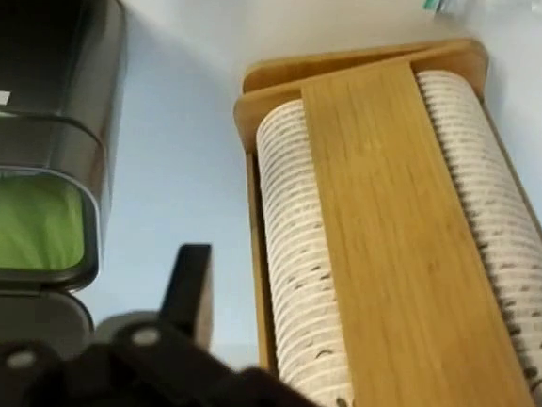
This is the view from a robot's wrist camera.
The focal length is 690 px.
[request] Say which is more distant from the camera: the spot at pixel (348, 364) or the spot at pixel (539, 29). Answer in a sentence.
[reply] My answer is the spot at pixel (539, 29).
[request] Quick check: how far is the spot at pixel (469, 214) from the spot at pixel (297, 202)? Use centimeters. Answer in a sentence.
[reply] I get 12.6 cm.
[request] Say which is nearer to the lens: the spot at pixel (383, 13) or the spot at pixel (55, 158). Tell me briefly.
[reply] Closer: the spot at pixel (55, 158)
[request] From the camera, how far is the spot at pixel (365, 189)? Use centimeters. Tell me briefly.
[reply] 50.0 cm from the camera.
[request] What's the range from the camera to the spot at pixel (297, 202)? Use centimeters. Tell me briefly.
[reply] 52.5 cm, roughly.
